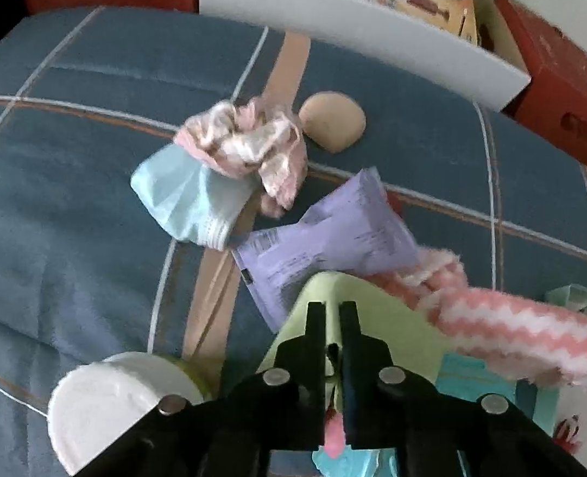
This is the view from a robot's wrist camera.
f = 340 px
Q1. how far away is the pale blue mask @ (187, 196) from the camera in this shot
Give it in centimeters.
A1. 18.7 cm.

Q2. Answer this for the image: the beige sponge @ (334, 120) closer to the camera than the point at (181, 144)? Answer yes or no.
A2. No.

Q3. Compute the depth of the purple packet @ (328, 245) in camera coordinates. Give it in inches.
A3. 6.9 in.

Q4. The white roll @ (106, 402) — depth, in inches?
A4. 3.3 in.

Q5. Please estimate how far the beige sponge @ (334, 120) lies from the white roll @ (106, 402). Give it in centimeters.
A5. 22.4 cm.

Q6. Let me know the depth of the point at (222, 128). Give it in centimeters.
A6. 17.6 cm.

